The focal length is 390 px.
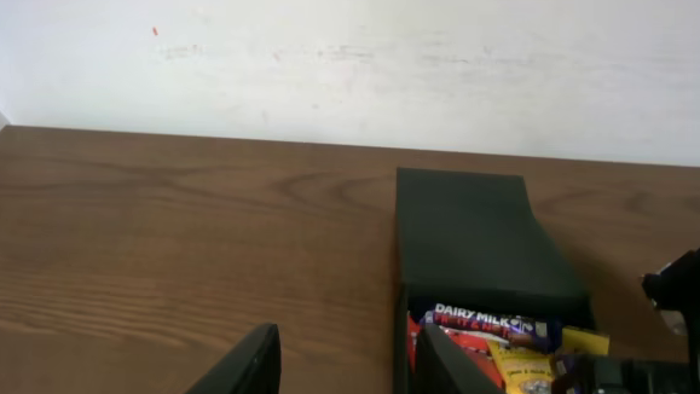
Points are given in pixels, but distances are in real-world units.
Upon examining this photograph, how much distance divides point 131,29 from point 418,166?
0.48 m

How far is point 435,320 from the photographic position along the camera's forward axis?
1.347 ft

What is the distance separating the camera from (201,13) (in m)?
0.55

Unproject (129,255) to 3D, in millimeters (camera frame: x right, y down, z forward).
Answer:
(-299, 80, 525)

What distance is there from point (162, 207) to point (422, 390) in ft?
1.89

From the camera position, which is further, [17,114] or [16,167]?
[17,114]

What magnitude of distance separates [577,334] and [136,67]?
0.70 m

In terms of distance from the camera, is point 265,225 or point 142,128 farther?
point 142,128

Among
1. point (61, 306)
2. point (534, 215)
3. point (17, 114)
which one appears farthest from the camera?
point (17, 114)

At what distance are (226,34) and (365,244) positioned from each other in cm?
36.5

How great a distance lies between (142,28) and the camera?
0.57 meters

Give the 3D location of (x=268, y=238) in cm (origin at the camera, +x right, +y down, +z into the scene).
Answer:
(-11.3, 5.8, 54.5)

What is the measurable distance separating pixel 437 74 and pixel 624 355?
0.43 m

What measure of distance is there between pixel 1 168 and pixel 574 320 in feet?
2.79

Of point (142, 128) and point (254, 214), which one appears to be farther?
point (142, 128)

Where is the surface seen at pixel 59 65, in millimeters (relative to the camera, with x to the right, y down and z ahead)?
(-472, -213, 629)

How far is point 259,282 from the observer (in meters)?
0.50

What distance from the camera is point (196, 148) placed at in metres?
0.66

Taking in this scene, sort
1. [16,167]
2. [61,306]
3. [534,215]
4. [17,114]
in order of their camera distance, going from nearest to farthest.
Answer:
[61,306], [534,215], [16,167], [17,114]

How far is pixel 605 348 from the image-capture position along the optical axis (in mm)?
366

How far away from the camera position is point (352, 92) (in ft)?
2.04

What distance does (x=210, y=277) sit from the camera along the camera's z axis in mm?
507

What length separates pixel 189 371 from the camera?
433mm
